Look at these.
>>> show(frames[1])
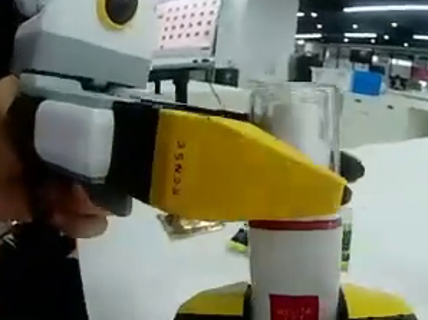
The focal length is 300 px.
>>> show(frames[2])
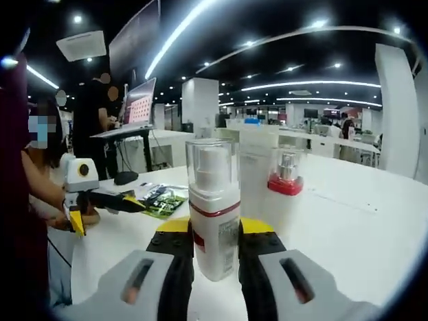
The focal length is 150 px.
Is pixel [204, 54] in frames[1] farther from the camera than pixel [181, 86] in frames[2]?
no
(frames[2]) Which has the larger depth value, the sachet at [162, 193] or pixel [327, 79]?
pixel [327, 79]
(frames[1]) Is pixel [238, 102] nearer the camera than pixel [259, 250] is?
no
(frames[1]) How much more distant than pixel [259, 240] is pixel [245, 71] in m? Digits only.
4.58
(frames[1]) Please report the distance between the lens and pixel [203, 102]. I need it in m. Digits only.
1.99
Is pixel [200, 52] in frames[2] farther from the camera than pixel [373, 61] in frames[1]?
no
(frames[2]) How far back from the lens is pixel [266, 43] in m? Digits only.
2.29
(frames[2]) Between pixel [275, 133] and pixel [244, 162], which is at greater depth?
pixel [244, 162]
